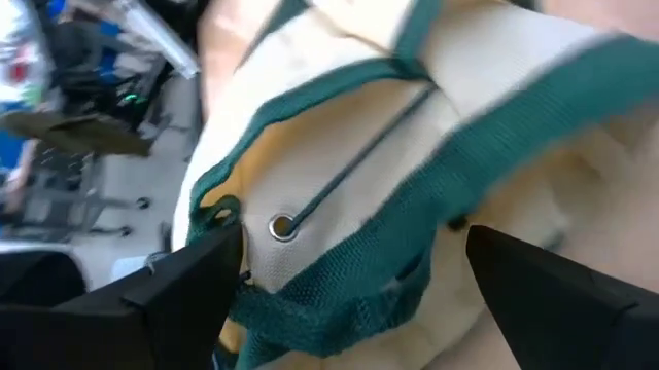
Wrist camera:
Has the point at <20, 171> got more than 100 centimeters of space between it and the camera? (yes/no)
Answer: Yes.
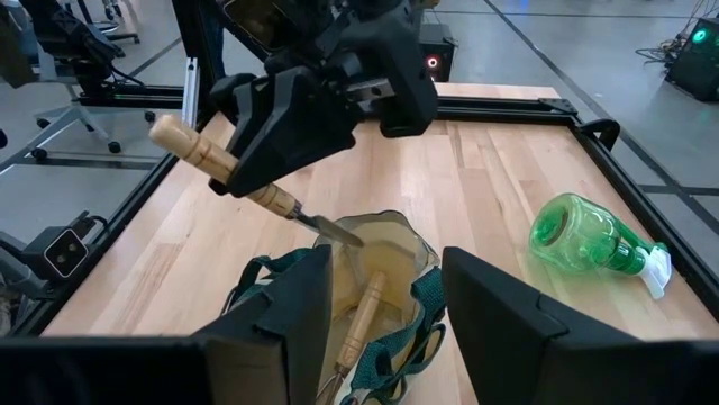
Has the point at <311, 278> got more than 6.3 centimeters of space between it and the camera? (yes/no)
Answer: Yes.
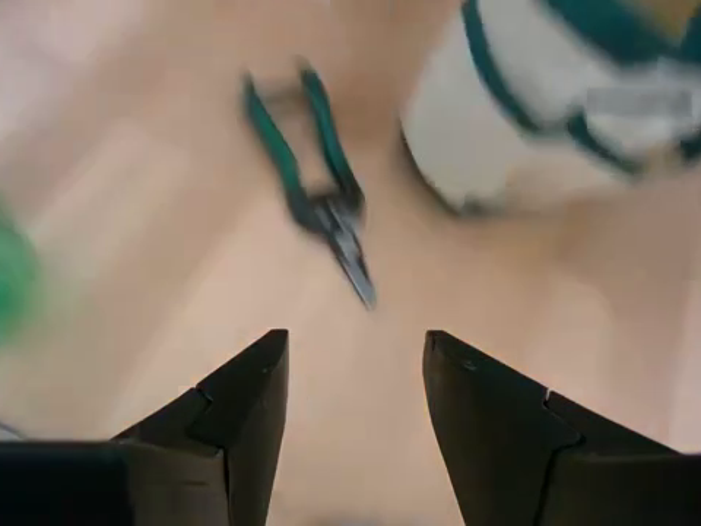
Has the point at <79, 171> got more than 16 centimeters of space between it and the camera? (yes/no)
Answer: Yes.
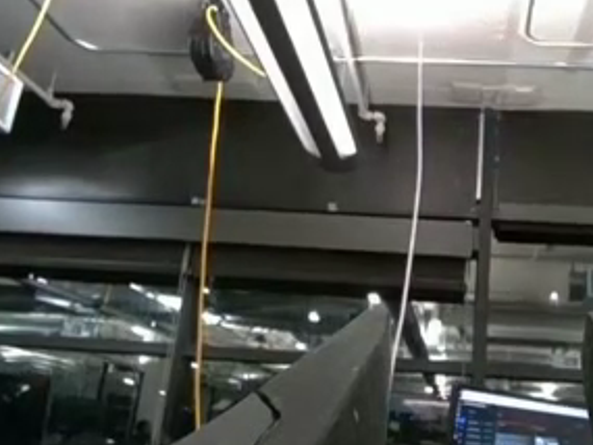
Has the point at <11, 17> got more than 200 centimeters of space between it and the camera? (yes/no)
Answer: Yes.
